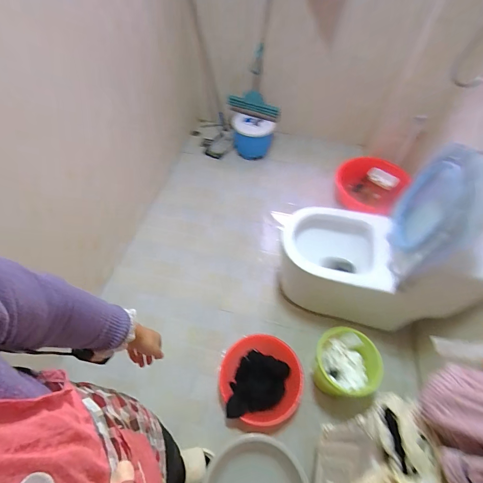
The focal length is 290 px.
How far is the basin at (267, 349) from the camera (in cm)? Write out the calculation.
Opposite edges: (260, 333), (260, 432)
True span ≈ 42.4 cm
Apparent span = 432 − 333 = 99 px
Distance from the camera = focal length × true span / apparent span = 290 × 42.4 / 99 = 124.2 cm
